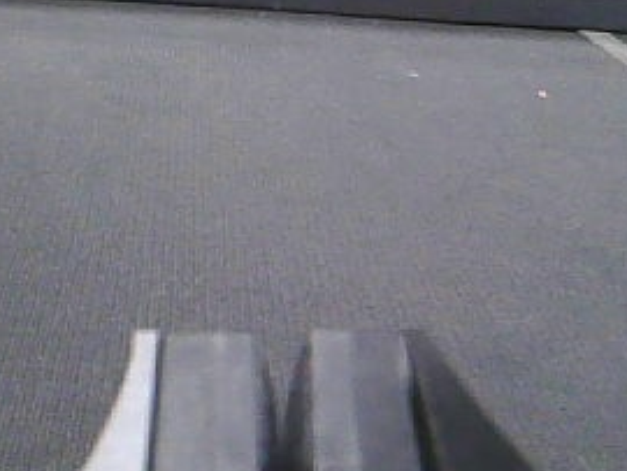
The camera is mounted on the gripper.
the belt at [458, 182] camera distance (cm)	66
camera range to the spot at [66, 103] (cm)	73
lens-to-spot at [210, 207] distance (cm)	60
